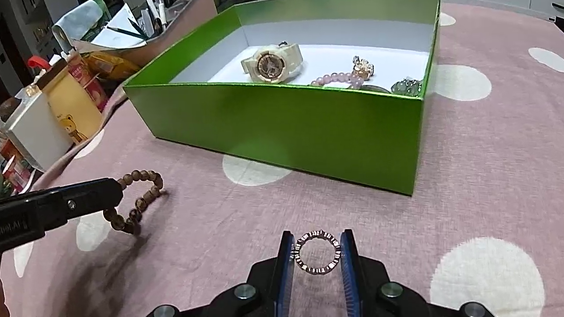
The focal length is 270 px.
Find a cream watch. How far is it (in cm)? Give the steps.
Pixel: (272, 64)
Edge pixels: (244, 70), (302, 57)
Size in the image = sqrt((302 - 244)^2 + (70 - 57)^2) = 59 px
Physical size ≈ 6.3 cm
Depth = focal length * physical size / size in the image = 270 * 6.3 / 59 = 28.8 cm
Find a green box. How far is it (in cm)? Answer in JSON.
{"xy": [341, 134], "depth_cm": 14.6}
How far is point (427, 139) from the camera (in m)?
0.195
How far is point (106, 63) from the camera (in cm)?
34.6
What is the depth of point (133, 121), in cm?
31.0
